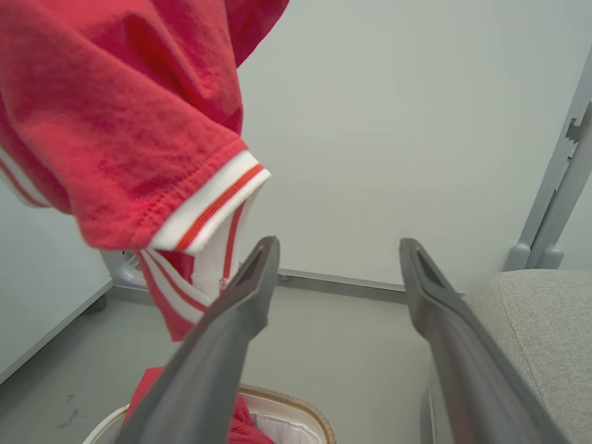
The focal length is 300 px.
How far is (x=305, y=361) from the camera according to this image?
0.651 meters

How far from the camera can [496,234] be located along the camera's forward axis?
60.7cm

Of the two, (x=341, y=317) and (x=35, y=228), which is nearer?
(x=35, y=228)

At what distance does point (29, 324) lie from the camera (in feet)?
1.980

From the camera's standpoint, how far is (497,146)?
53.1 centimetres

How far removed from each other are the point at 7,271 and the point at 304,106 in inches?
23.96

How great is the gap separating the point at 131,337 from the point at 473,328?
0.832 metres

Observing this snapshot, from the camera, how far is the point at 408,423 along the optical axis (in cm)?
52.1

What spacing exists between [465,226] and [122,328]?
0.832 m

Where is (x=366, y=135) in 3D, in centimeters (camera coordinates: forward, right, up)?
(59.1, 14.1, 17.2)

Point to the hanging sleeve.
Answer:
(118, 123)

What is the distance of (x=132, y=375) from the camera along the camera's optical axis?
2.137ft

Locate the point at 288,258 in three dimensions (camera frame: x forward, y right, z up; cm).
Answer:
(78.2, -1.6, -9.3)

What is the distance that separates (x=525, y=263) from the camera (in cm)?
60.2

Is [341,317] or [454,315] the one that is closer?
[454,315]

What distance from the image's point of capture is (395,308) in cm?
77.0

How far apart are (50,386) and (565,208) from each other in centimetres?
109.4
